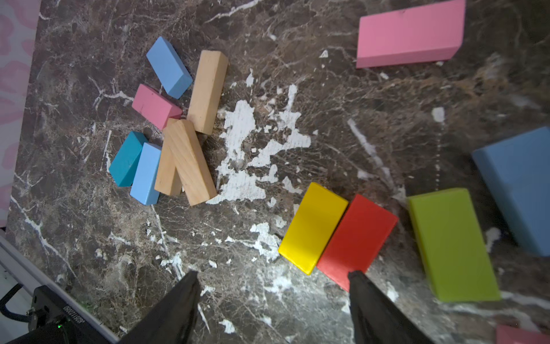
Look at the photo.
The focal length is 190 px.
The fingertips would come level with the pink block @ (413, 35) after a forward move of 0.09 m.
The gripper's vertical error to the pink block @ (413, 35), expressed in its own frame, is 0.11 m up.
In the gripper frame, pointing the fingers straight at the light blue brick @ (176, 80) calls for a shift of 0.10 m left and 0.08 m up.
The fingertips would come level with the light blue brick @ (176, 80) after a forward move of 0.16 m.
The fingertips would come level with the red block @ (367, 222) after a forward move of 0.04 m.
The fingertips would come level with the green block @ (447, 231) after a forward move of 0.03 m.
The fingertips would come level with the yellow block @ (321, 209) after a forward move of 0.06 m.
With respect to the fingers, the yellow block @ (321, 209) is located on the right.
